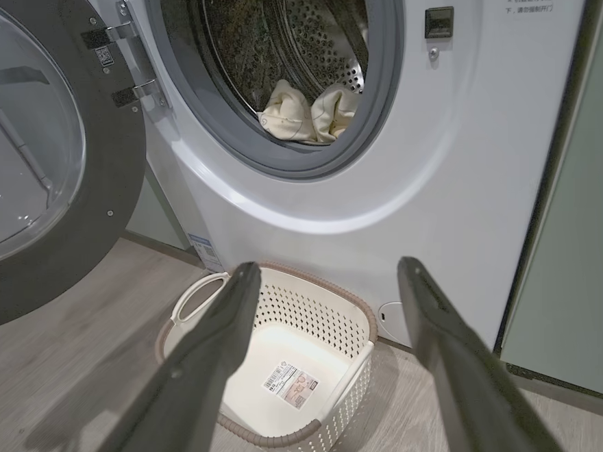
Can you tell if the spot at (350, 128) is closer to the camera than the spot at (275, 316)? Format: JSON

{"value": true}

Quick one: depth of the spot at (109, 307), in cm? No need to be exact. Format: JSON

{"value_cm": 81}

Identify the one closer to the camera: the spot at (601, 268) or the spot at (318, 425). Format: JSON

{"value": "spot at (601, 268)"}

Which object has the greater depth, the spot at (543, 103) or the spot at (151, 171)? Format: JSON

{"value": "spot at (151, 171)"}

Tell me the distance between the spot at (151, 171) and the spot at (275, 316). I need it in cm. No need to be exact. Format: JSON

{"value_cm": 35}

